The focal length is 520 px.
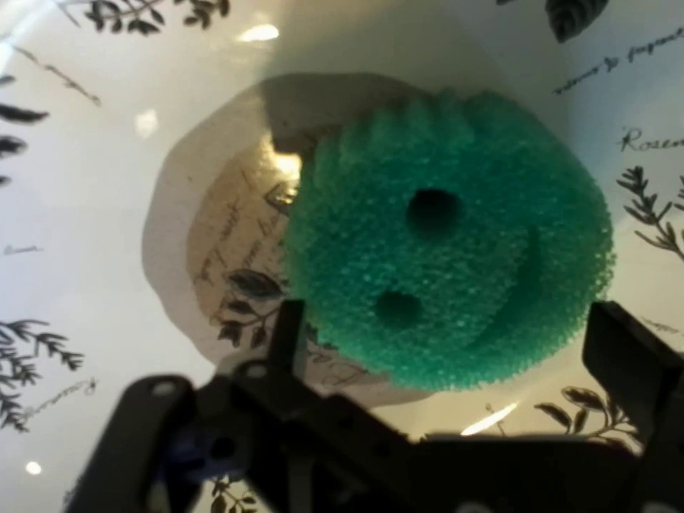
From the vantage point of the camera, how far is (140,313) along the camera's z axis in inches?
8.56

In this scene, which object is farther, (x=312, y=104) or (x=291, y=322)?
(x=312, y=104)

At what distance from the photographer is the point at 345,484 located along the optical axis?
0.084m

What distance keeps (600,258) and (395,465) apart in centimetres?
10.3

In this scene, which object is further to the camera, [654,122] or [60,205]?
[60,205]

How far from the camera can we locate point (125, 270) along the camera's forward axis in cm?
20.7

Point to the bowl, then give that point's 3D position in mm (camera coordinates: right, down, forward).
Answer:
(99,186), at (-86, -25, 187)

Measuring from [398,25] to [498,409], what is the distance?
0.163m

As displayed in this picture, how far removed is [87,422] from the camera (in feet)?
0.758

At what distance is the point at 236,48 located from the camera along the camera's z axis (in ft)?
0.525

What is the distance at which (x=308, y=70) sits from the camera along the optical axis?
163mm

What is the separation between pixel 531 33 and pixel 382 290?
8.5 cm

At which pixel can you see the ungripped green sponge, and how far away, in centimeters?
(455, 249), 14.8 centimeters

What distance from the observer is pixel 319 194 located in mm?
150

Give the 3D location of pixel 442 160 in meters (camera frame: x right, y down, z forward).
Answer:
(0.027, -0.026, 0.139)

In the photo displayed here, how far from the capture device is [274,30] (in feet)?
0.514

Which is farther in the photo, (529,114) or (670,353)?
(529,114)

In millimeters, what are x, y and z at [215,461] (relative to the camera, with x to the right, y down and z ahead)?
(-28, 45, 115)

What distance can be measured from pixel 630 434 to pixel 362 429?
16.1 cm
